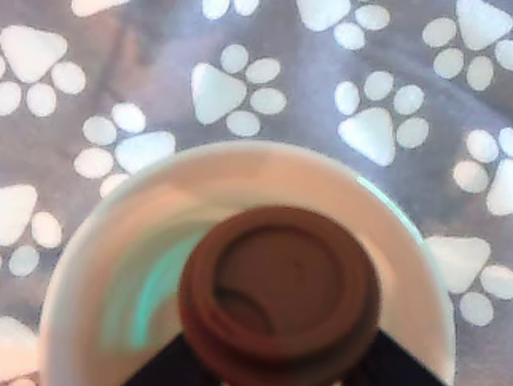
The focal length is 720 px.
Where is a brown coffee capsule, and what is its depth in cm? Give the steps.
Pixel: (279, 307)
Edges: (212, 371), (346, 230)
Size in the image = sqrt((346 - 212)**2 + (371 - 230)**2) = 195 px
True size ~ 2.7 cm
Depth = focal length * true size / size in the image = 720 * 2.7 / 195 = 10.0 cm
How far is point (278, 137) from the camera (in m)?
0.231
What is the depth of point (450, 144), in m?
0.235
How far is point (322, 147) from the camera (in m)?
0.232
